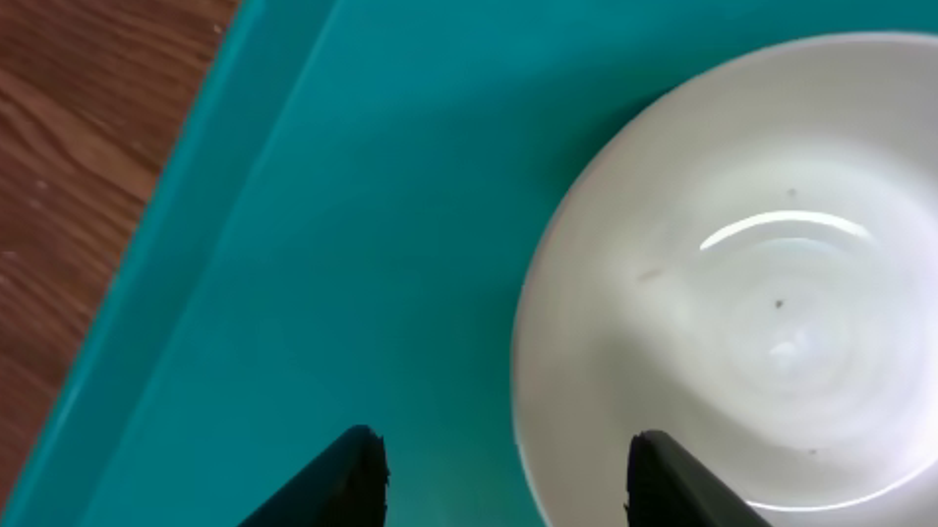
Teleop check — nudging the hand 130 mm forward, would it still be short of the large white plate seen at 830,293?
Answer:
no
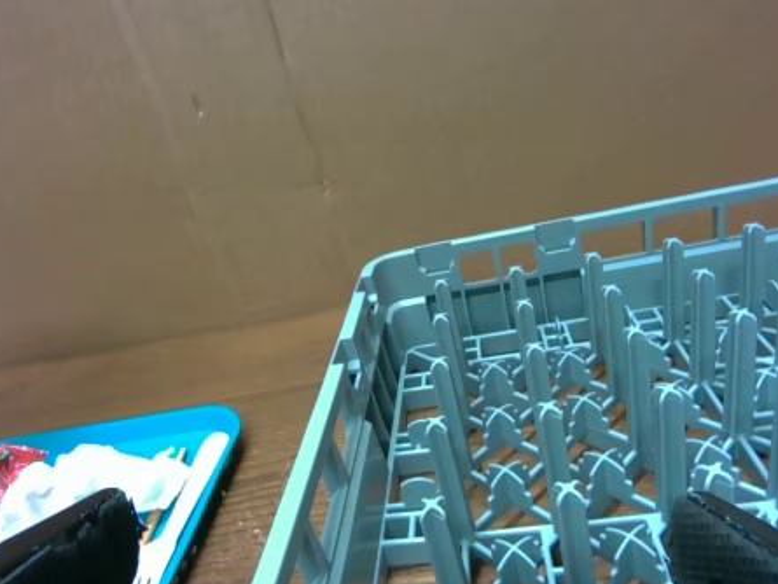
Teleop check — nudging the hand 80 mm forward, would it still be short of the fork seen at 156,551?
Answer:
yes
